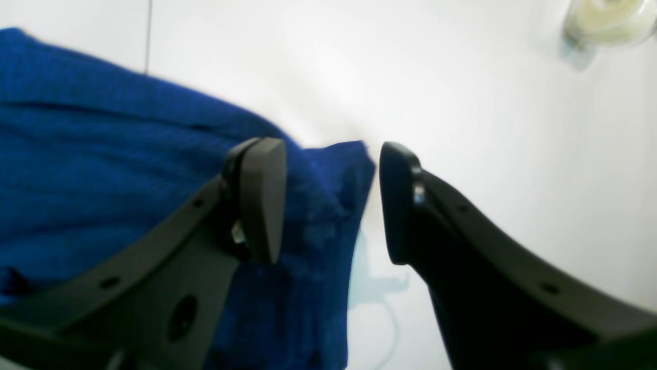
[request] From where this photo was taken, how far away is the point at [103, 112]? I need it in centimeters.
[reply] approx. 15.0 cm
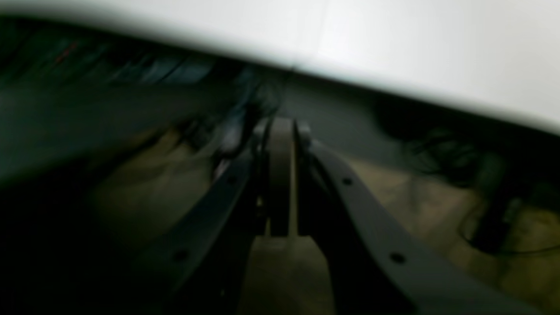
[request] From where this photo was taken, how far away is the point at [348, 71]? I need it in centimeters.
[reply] approx. 18.1 cm
